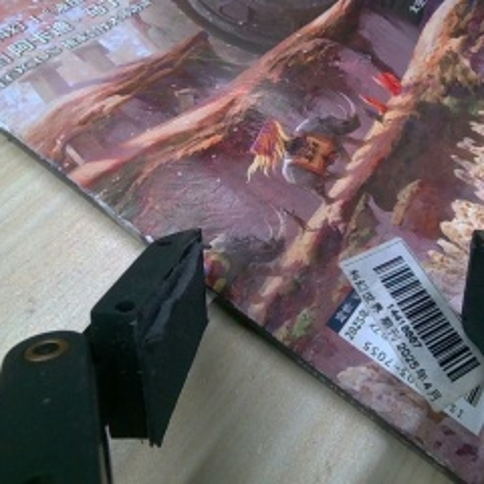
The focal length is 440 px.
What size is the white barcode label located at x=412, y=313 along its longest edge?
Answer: approximately 4.1cm
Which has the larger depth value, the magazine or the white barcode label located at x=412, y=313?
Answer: the magazine
